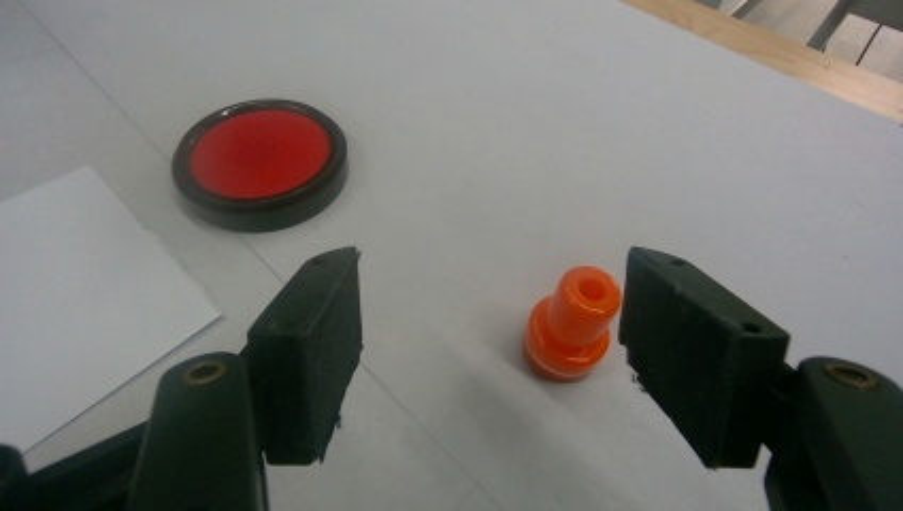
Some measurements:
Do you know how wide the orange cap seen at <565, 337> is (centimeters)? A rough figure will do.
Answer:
Around 2 cm across.
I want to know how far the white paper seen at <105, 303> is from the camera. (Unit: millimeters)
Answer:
The white paper seen at <105, 303> sits about 158 mm away.
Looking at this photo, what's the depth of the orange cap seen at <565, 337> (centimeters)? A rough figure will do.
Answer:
Close to 14 cm.
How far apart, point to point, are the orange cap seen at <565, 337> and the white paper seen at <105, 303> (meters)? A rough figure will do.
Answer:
My estimate is 0.15 m.
